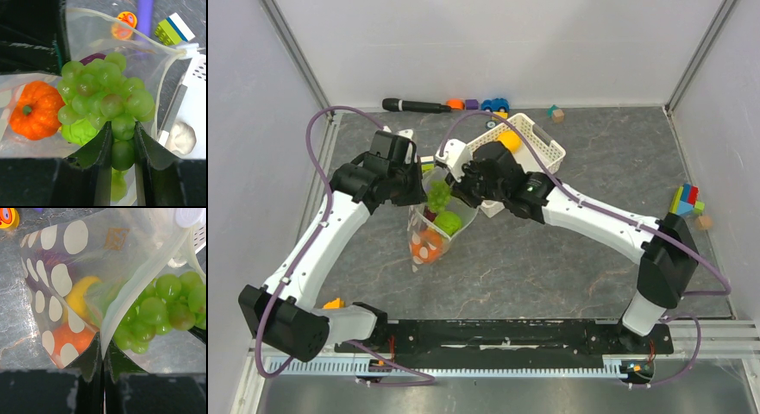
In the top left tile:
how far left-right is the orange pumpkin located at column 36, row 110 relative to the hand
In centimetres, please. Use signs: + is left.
11.5
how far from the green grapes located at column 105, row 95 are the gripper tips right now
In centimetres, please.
3.0
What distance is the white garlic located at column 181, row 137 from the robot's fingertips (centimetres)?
22.4
